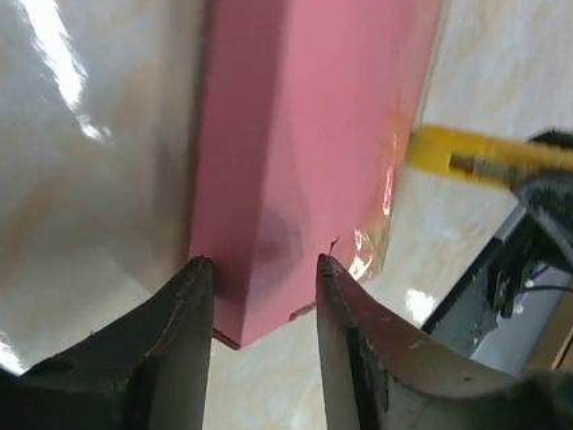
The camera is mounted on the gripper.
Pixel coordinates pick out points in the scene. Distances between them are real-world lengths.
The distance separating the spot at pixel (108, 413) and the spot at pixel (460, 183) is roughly 302 millimeters.
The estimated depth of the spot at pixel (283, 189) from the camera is 139 millimeters.
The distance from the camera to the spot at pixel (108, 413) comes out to 53 millimeters.
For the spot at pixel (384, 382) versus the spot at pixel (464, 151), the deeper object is the spot at pixel (464, 151).
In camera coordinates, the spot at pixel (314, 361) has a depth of 265 millimeters.
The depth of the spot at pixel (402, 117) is 180 millimeters.
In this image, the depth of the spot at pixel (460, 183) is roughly 326 millimeters.
